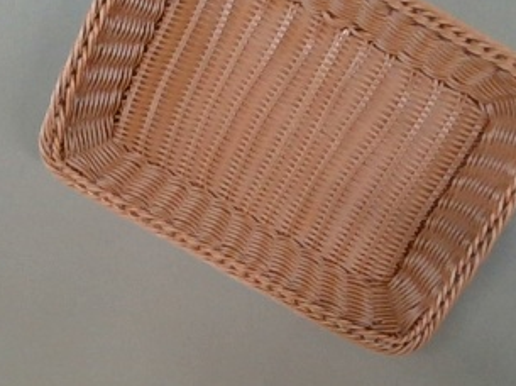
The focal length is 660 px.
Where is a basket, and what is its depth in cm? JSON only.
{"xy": [261, 102], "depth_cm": 54.1}
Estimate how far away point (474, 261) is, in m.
0.50
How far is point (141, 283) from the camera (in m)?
0.59
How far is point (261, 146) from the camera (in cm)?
54.9
